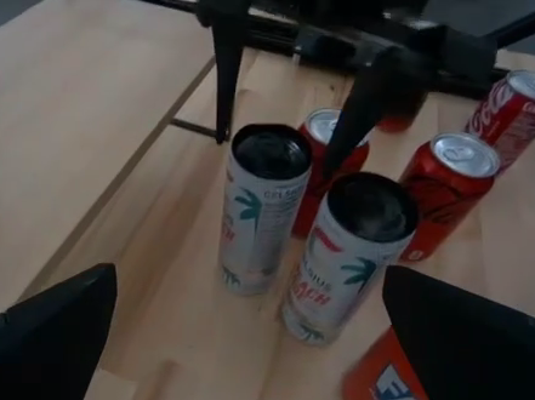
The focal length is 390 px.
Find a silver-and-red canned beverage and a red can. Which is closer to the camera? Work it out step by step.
Silver-and-red canned beverage: at (519, 108), depth ≈ 38.7 cm
Red can: at (447, 178), depth ≈ 31.3 cm
Depths: 31.3 < 38.7
Answer: red can
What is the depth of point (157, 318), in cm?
34.6
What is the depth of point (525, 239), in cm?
42.7
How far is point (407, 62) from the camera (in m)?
0.21
